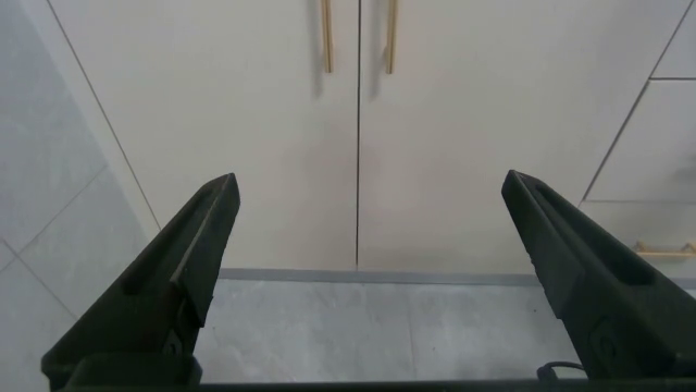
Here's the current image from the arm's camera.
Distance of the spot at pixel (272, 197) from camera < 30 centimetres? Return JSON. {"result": false}
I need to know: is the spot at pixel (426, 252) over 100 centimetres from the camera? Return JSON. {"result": false}
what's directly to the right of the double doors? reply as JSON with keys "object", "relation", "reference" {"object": "white drawers", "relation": "right of", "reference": "double doors"}
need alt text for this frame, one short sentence A black two-fingered gripper faces pale cabinetry with gold-coloured handles above a grey tiled floor.
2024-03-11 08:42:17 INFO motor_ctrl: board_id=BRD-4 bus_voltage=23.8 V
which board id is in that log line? The board id is BRD-4.
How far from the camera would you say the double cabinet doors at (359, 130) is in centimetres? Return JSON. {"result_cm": 55.7}
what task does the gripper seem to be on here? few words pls Possibly approaching to open a cabinet
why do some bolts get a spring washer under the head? It's meant to keep tension on the joint so the bolt is less likely to work loose from vibration.
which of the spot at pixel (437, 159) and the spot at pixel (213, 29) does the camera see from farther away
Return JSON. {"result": "spot at pixel (437, 159)"}
